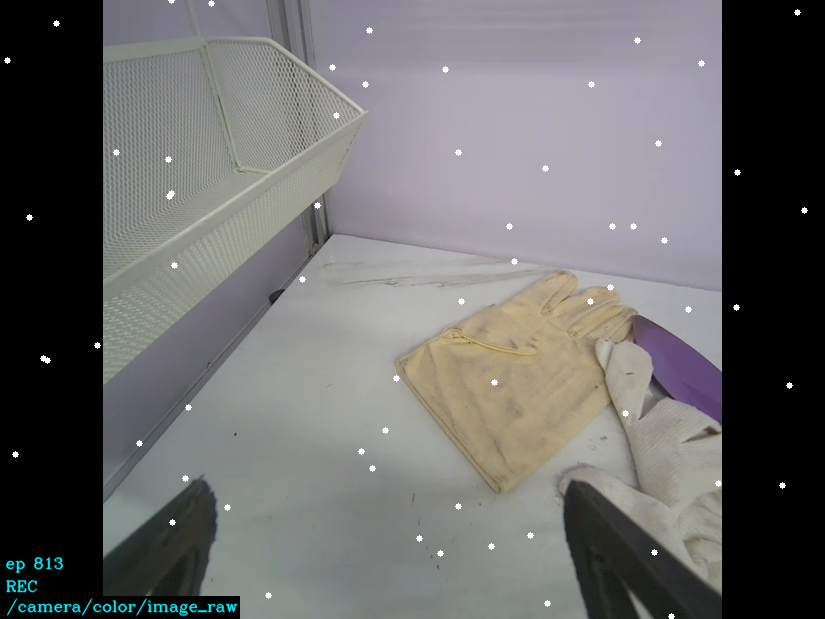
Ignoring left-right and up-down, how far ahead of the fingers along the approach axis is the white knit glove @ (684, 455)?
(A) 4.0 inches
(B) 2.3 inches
A
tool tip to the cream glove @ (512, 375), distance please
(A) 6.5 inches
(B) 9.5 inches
B
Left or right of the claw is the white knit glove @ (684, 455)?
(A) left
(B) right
B
